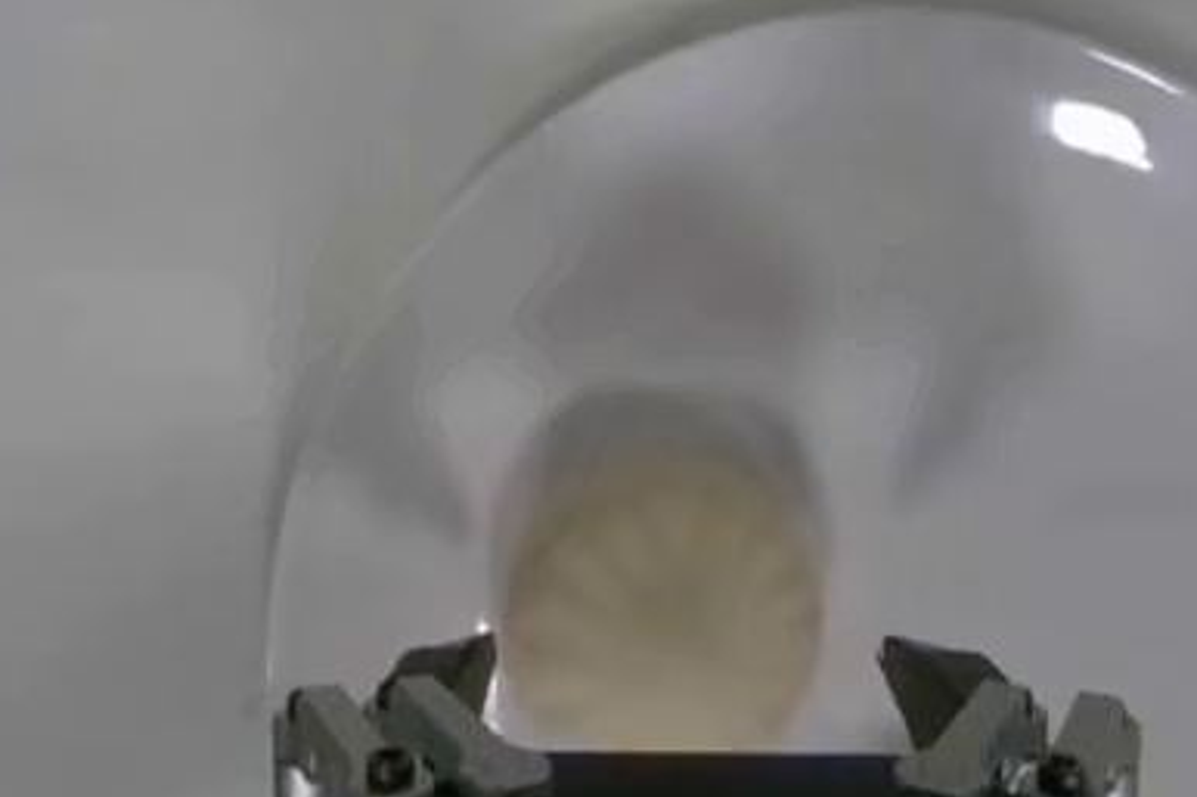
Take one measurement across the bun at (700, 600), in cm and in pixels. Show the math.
Actual span ≈ 8.2 cm
Edge pixels: (507, 600), (820, 600)
Apparent span = 820 - 507 = 313 px
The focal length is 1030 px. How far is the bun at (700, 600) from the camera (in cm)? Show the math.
Depth = focal length * actual span / apparent span = 1030 * 8.2 / 313 = 27.0 cm
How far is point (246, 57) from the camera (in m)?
0.273
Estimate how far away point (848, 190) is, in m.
0.270
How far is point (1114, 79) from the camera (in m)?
0.265
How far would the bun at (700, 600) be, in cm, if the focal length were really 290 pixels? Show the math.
Depth = focal length * actual span / apparent span = 290 * 8.2 / 313 = 7.6 cm
